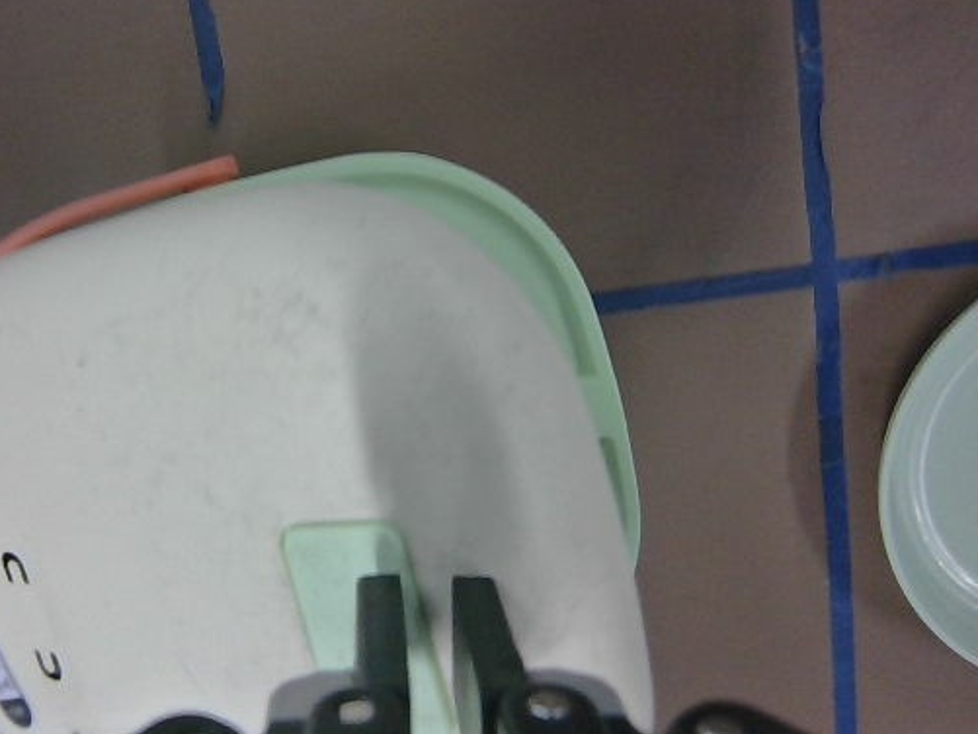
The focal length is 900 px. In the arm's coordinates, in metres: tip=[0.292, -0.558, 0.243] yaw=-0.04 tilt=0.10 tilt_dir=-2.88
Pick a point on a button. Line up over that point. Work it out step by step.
Button: at (332, 576)
Going straight down, the gripper lands at: (428, 590)
Offset right in the picture: about -0.020 m
Offset up in the picture: about -0.001 m
Picture right, in the arm's axes = (cos(yaw), sin(yaw)) = (cos(-0.04), sin(-0.04)) = (0.999, -0.040)
Picture up, in the arm's axes = (-sin(yaw), cos(yaw)) = (0.040, 0.999)
Move = offset right * picture right + offset up * picture up = -0.020 * (0.999, -0.040) + (-0.001) * (0.040, 0.999) = (-0.020, 0.000) m
Target = tip + move = (0.292, -0.558) + (-0.020, 0.000) = (0.272, -0.558) m
Distance to move = sqrt((-0.020)^2 + 0.000^2) = 0.02000 m
Already lined up (within 0.02 m)? 0.02000 >= 0.02, so no
